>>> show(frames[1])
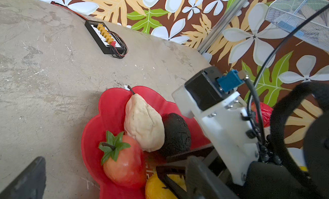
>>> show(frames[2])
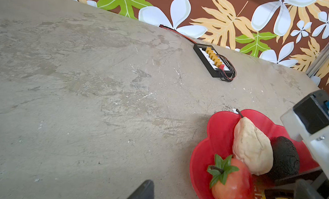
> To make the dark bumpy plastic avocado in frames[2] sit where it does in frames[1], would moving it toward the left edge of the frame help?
yes
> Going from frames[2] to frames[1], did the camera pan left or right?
right
